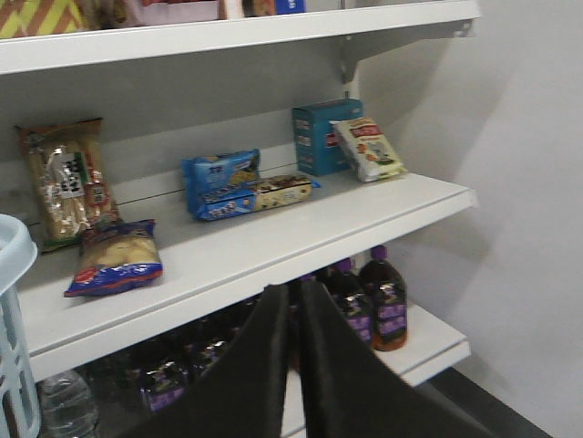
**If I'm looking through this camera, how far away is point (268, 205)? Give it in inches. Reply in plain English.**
Point (268, 205) sits about 31.7 in away.

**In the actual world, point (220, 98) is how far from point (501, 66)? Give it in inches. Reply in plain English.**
Looks like 22.4 in.

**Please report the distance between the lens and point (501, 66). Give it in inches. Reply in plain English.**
I'd estimate 35.9 in.

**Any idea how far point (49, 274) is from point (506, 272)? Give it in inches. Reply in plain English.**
roughly 36.2 in

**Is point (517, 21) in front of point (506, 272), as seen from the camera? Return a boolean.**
true

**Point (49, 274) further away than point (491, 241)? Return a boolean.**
false

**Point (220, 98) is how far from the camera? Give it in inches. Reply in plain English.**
Around 35.8 in.

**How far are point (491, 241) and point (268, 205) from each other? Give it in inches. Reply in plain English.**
About 22.0 in, straight-line.

